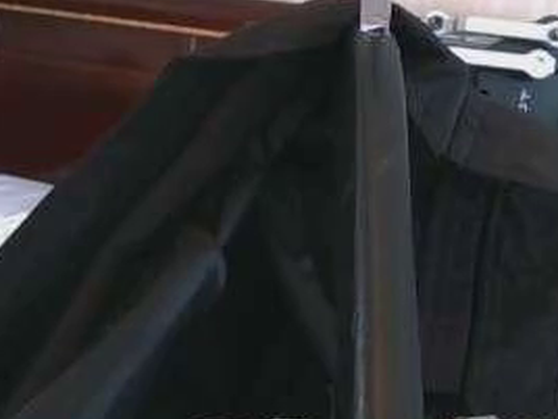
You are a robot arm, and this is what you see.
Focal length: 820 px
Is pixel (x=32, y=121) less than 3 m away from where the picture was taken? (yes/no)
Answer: yes
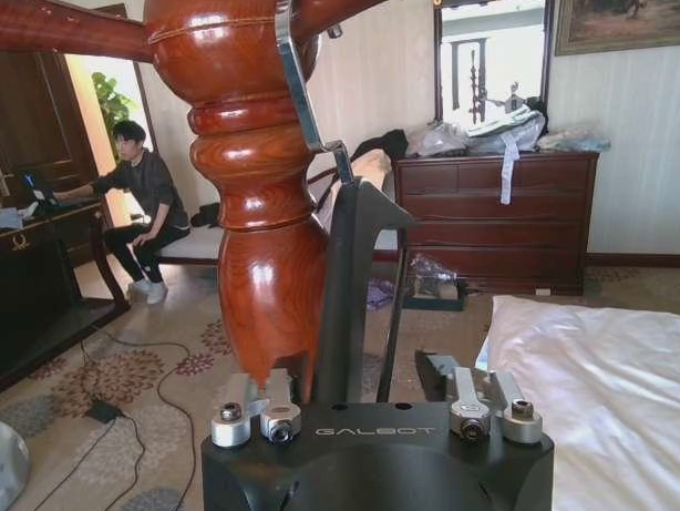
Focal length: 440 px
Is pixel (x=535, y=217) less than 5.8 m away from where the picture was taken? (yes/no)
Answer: yes
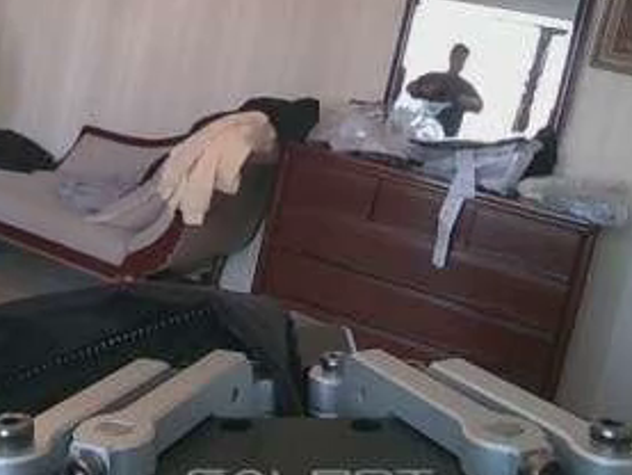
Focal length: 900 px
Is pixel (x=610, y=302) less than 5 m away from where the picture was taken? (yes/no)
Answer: yes
